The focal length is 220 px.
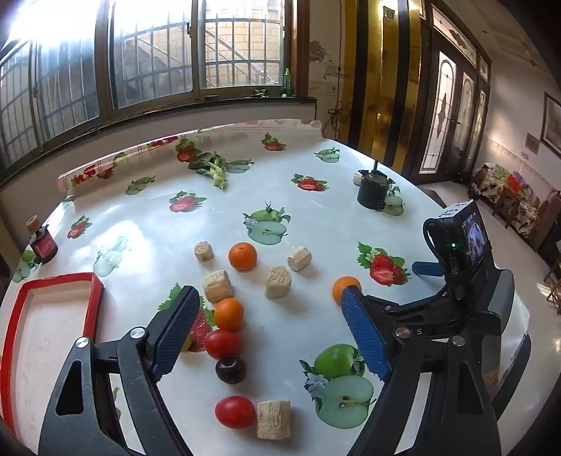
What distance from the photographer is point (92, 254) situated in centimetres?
28.2

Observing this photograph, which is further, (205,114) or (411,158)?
(411,158)

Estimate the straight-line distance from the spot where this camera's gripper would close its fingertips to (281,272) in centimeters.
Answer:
10.6

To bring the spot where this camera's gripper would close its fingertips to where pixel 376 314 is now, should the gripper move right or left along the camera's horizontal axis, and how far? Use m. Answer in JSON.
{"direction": "right", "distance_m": 0.048}

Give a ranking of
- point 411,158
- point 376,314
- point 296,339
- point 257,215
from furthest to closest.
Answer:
1. point 411,158
2. point 257,215
3. point 296,339
4. point 376,314

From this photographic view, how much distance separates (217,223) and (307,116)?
4.254 feet

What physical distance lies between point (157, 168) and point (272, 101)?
3.215 feet

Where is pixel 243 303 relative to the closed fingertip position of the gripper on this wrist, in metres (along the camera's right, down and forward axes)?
(-0.029, 0.048, 0.104)

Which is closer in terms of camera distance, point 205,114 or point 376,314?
point 376,314

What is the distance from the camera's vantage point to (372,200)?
378 mm

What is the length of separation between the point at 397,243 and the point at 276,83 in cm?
146.7

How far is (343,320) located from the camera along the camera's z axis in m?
0.215

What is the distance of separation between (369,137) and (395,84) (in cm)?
42.8

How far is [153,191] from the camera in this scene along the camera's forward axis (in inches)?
17.52

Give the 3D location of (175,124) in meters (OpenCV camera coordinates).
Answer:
(-0.569, -0.638, 1.103)

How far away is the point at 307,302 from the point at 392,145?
1.451 m

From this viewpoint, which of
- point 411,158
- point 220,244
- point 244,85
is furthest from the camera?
point 411,158

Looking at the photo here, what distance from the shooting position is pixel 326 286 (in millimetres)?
253

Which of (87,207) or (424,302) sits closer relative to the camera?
(424,302)

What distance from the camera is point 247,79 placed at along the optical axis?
1.259m

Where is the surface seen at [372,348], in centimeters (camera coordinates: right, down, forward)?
(4.2, 4.9, 7.2)

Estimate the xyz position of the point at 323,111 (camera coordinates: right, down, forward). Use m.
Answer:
(0.379, -0.842, 1.330)

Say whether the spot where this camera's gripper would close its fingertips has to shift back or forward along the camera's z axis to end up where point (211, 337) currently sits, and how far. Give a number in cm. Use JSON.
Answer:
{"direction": "forward", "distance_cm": 4.3}

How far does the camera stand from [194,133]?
521 mm

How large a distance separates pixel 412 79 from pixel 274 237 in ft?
5.028

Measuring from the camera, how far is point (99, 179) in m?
0.479

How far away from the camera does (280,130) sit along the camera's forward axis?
0.656m
